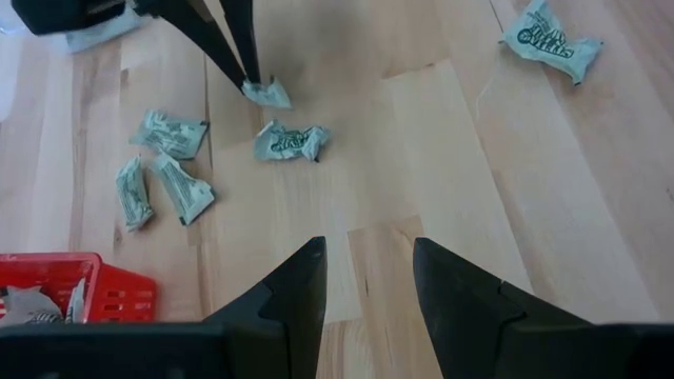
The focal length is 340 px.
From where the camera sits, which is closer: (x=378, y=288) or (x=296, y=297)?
(x=296, y=297)

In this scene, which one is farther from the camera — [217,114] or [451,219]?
[217,114]

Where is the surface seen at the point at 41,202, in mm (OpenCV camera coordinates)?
(-249, 8, 282)

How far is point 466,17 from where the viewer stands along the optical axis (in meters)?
0.219

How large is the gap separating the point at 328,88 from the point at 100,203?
19.7 cm

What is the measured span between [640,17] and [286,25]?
0.222 m

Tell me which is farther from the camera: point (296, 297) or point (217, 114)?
point (217, 114)

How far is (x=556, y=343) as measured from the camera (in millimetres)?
46

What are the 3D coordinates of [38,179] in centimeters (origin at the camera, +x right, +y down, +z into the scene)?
(-26.0, -1.1, 29.1)

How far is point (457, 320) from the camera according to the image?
7.5cm

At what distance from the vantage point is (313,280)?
7.9 centimetres

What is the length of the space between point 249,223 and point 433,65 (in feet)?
0.510

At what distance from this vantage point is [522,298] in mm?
67

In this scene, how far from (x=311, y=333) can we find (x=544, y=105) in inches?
7.21

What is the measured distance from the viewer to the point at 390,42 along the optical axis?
0.752 ft

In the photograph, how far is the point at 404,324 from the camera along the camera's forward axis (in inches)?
7.04

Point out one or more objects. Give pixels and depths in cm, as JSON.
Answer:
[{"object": "red basket", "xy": [63, 293], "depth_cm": 24.3}]

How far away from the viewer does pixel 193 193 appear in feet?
0.768
